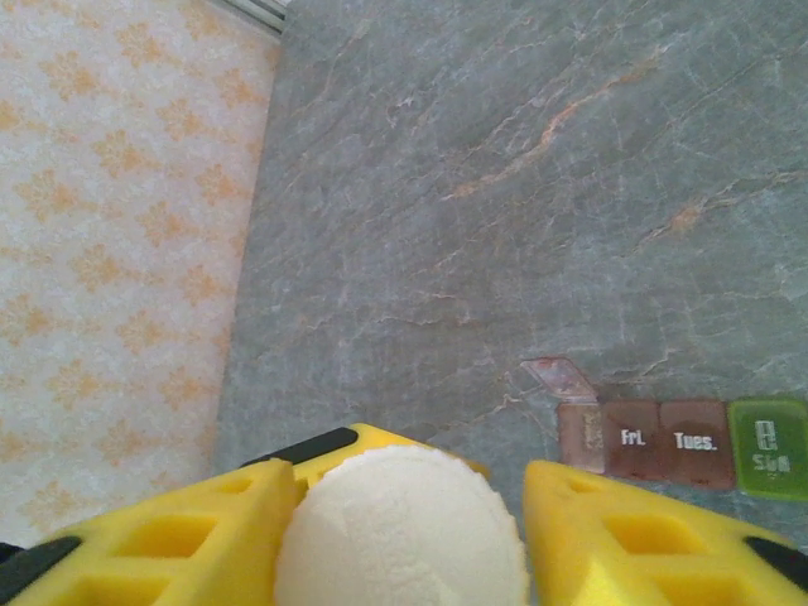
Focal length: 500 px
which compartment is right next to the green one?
the brown one marked tues. is right next to the green one.
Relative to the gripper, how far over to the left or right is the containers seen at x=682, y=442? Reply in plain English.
My estimate is 12.7 centimetres to the right.
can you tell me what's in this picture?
a yellow gripper is around something with a round white top, over a grey marbled surface with a pill organizer on it and a floral patterned area to the left.
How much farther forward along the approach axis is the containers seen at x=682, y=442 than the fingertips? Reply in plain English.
10.7 centimetres forward.
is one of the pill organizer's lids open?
yes, the lid at the left end is flipped up.
